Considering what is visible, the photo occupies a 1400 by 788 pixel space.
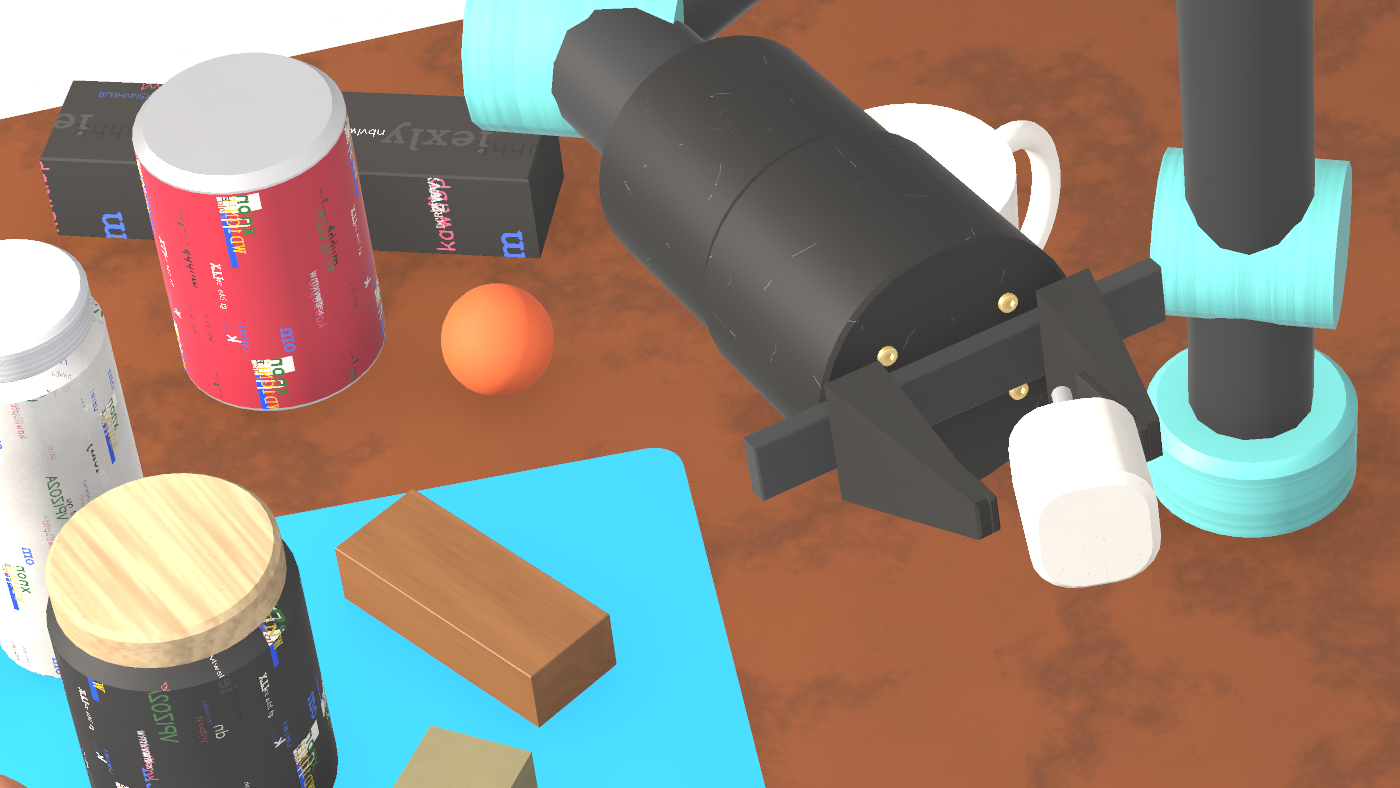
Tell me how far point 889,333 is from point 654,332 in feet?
1.679

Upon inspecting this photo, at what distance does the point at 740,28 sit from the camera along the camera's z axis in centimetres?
165.6

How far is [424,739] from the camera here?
134.9cm

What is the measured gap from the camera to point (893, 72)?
1.628m

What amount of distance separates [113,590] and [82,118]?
1.082ft

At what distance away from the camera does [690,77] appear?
3.616ft

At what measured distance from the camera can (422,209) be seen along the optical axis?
61.39 inches

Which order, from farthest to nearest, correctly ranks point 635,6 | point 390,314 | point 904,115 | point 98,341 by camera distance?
point 390,314, point 904,115, point 98,341, point 635,6

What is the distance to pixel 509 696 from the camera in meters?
1.399

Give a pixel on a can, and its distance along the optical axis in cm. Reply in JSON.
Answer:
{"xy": [261, 230], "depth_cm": 145.7}

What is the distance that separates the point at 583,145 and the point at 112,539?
1.148 ft

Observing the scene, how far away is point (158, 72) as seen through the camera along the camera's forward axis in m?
1.750

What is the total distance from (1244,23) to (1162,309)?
0.784 ft

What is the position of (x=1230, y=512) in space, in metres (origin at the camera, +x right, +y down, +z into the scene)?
(0.176, 0.039, 1.422)

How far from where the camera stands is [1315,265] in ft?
4.441

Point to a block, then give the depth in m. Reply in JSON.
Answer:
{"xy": [476, 607], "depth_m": 1.405}

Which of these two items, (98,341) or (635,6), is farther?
(98,341)

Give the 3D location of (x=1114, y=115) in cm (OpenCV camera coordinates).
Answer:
(15.5, -10.4, 159.9)

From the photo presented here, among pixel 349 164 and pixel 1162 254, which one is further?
pixel 349 164
